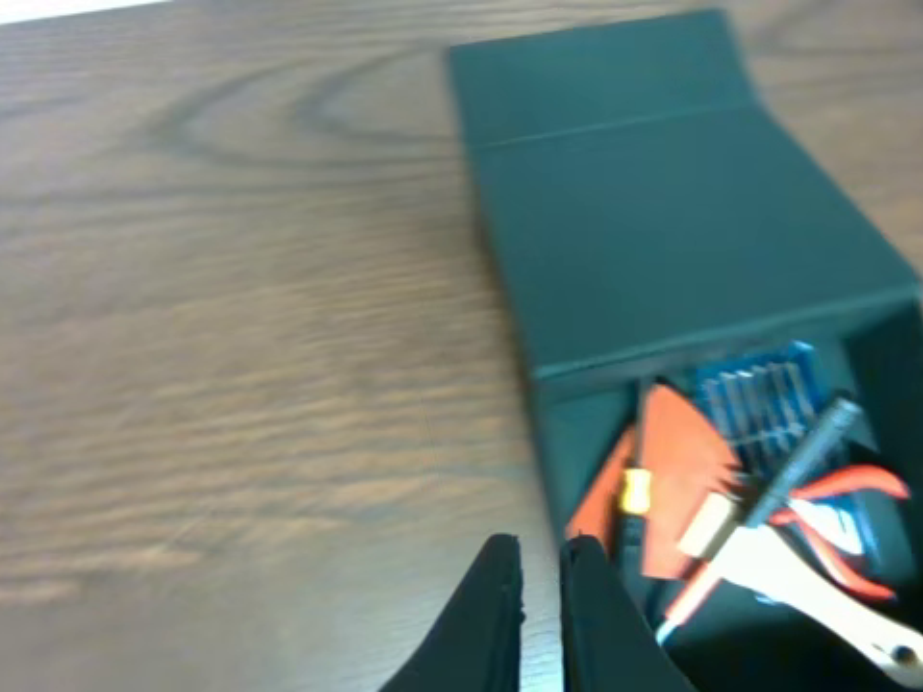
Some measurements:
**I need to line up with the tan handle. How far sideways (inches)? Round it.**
Best guess: 4 inches to the right.

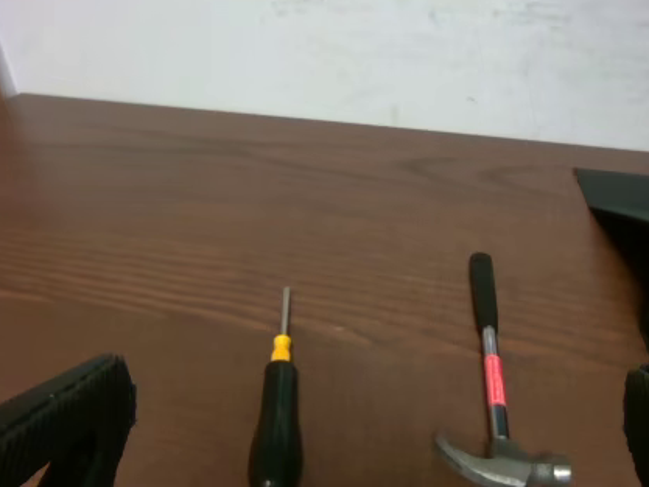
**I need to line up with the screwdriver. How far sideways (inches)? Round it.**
Best guess: 2 inches to the left.

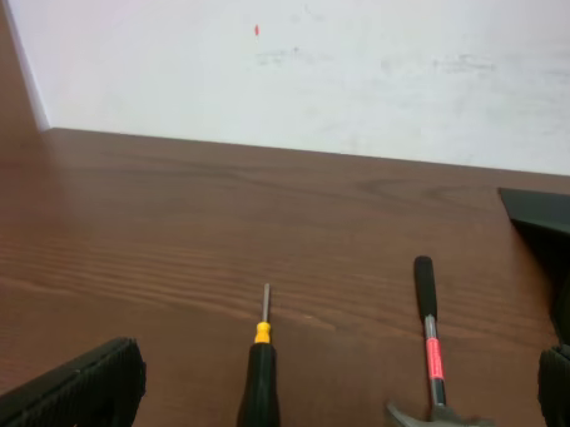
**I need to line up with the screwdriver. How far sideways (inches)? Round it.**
Best guess: 2 inches to the left.

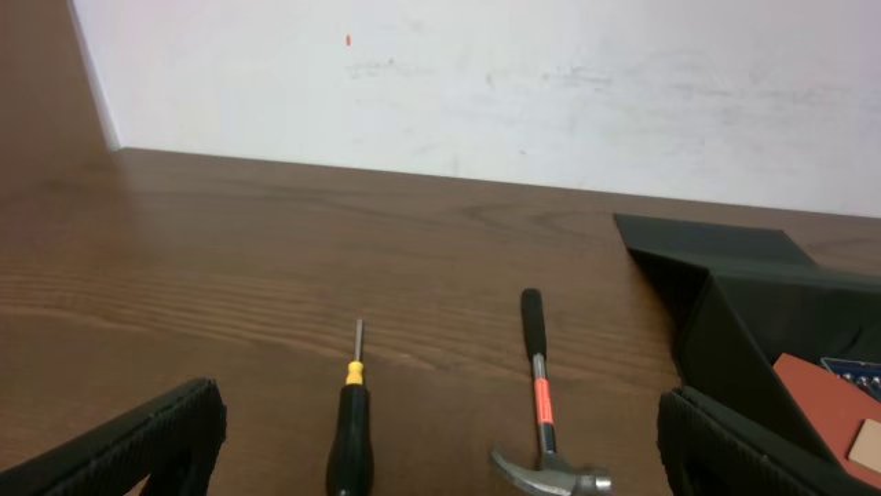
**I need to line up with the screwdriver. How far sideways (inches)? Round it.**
Best guess: 2 inches to the left.

